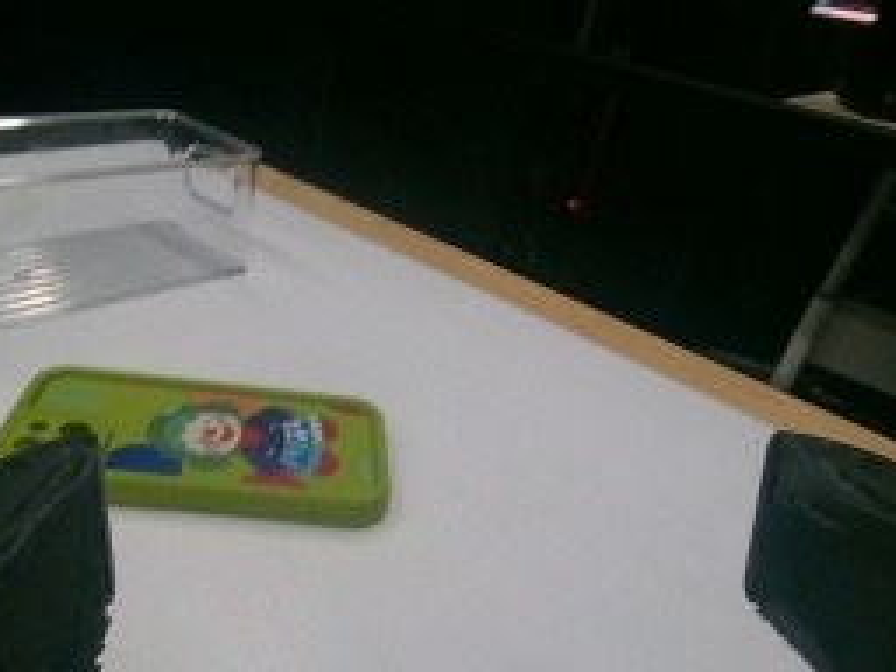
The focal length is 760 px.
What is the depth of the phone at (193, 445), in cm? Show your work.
Real span ≈ 15.0 cm
Edges: (3, 425), (386, 466)
Apparent span = √((386 − 3)² + (466 − 425)²) = 385 px
Depth = focal length × real span / apparent span = 760 × 15.0 / 385 = 29.6 cm
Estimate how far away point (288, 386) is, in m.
0.372
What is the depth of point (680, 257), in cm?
171.4
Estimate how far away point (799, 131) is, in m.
1.000
